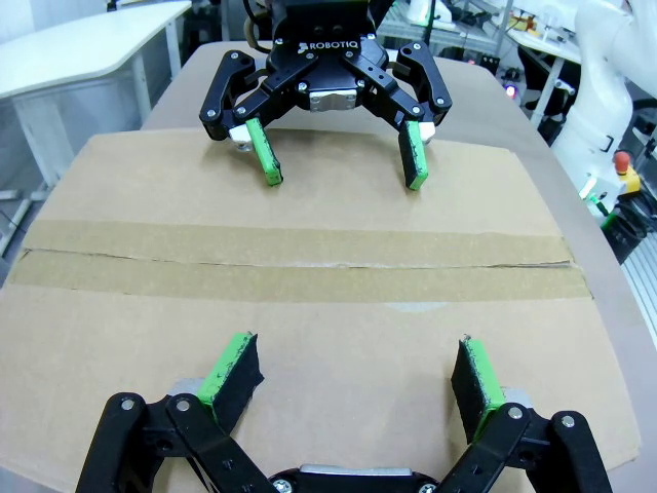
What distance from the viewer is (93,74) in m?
0.597

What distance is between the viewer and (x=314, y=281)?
0.179 metres

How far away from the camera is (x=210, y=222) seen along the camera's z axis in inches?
7.83

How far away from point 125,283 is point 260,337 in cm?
7.6

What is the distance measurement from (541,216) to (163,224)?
236 mm

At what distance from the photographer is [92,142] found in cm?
24.5

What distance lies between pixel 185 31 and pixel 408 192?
109.62 inches

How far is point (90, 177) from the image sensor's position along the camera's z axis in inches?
8.54

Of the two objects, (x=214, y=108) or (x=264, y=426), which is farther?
(x=214, y=108)

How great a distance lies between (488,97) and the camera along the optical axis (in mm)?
573

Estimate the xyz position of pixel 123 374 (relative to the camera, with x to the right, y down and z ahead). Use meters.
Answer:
(-0.089, 0.053, 0.138)

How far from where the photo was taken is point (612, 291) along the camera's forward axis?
1.064 ft

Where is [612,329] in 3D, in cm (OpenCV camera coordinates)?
(28.4, 7.7, 29.3)

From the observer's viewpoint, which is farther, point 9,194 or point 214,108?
point 9,194

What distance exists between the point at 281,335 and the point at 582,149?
2.063 ft

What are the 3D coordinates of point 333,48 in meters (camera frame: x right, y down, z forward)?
(0.003, -0.131, 0.216)

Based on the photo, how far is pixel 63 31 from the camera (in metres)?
0.839

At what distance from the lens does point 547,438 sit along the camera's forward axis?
0.082 metres

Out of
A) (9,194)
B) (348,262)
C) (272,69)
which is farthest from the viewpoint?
(9,194)

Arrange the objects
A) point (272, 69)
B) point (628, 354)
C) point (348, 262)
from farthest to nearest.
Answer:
point (628, 354) > point (272, 69) > point (348, 262)

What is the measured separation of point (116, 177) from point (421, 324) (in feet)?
0.685

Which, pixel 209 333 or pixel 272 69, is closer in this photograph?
pixel 209 333

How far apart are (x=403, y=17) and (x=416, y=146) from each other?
148.8 centimetres
